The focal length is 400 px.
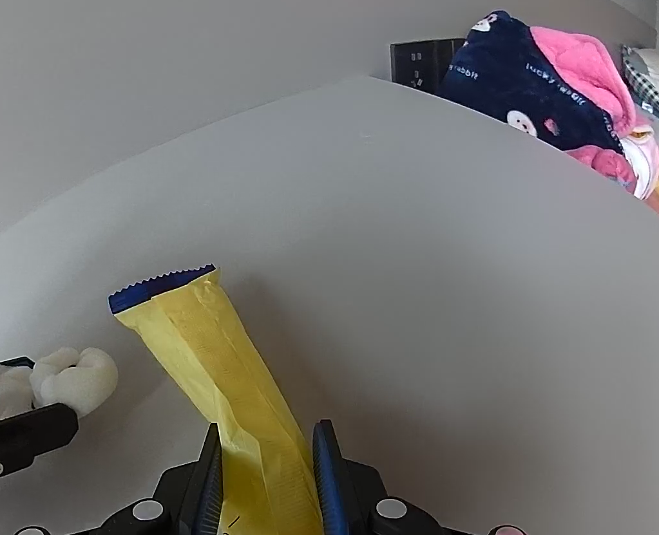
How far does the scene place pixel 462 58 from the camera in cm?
46.8

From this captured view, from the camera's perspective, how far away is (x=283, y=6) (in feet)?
1.148

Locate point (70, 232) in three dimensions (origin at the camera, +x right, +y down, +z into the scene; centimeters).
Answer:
(-19.4, -3.5, 25.6)

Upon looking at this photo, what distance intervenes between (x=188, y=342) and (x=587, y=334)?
18.3 cm

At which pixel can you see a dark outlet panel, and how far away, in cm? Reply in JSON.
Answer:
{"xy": [426, 61], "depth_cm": 50.1}

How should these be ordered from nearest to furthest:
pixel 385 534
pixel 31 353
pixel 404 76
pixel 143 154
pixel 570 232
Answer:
pixel 385 534 < pixel 31 353 < pixel 570 232 < pixel 143 154 < pixel 404 76

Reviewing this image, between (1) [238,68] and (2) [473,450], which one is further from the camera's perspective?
(1) [238,68]

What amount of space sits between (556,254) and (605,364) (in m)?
0.075

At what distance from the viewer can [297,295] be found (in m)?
0.191

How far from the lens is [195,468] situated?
8.5 centimetres

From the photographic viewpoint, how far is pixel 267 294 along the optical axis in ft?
0.632

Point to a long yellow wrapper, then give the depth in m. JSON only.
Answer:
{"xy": [232, 393], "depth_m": 0.110}

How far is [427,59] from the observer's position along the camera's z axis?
500 millimetres

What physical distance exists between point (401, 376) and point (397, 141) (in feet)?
0.711

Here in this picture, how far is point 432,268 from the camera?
0.661 feet

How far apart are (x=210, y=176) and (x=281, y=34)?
202mm

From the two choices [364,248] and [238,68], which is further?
[238,68]

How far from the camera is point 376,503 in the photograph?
74 mm

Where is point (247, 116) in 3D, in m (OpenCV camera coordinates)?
(-0.077, -0.155, 0.375)
